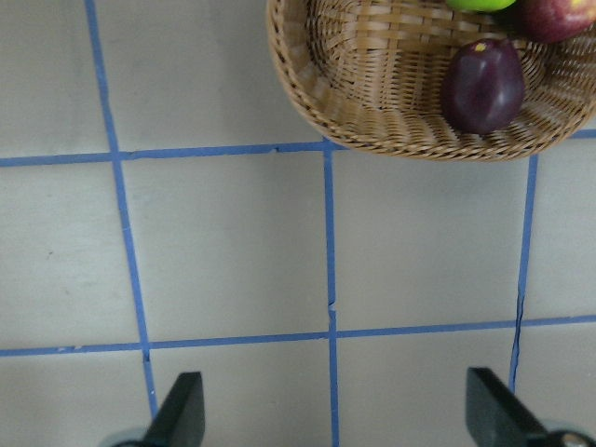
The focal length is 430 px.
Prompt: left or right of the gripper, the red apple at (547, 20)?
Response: From the hand's current position, the red apple at (547, 20) is to the right.

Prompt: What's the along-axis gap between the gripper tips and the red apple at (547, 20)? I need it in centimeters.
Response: Along the gripper's pointing direction, the red apple at (547, 20) lies ahead of the fingertips by 25.6 centimeters.

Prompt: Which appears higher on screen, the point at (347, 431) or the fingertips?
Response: The fingertips are higher in the image.

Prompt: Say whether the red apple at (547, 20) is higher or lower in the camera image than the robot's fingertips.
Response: The red apple at (547, 20) is higher in the camera image.

